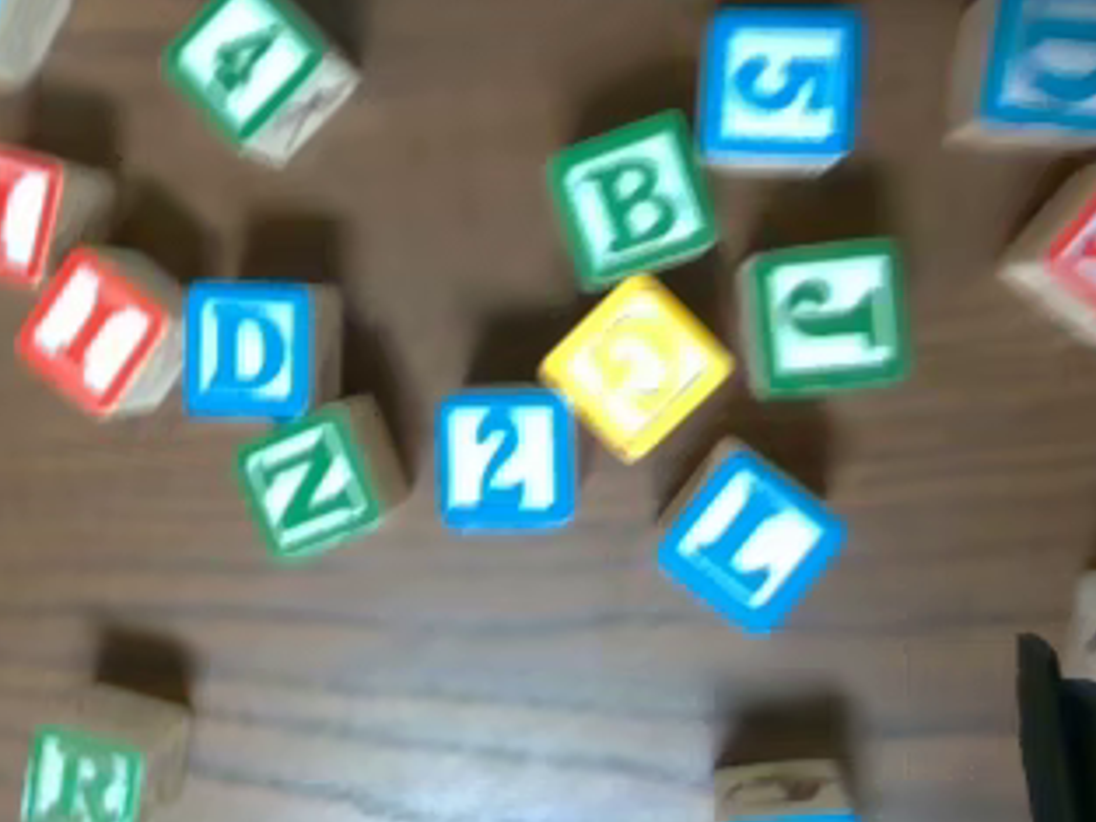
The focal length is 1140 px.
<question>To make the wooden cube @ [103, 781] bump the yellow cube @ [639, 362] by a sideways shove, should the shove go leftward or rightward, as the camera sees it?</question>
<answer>rightward</answer>
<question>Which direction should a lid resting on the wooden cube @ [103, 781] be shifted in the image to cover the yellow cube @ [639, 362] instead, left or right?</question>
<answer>right</answer>
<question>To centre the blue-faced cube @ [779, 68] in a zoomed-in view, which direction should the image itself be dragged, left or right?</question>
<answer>left</answer>
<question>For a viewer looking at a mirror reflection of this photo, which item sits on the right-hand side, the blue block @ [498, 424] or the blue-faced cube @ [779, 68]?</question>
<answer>the blue block</answer>
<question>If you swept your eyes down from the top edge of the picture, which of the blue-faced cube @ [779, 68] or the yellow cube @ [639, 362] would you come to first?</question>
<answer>the blue-faced cube</answer>
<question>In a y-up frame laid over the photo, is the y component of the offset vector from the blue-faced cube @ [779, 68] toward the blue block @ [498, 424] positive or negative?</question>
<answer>negative</answer>
